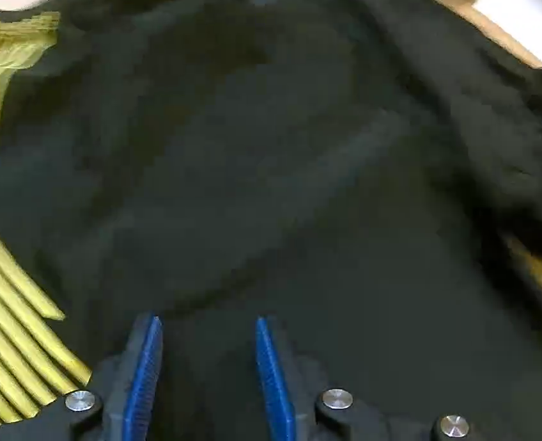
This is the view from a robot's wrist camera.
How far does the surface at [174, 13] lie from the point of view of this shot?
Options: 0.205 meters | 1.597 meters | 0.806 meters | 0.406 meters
0.205 meters
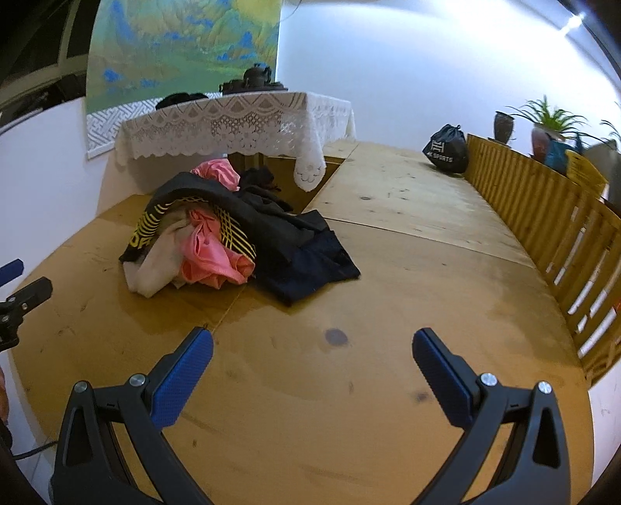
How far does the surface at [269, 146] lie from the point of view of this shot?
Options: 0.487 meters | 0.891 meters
0.487 meters
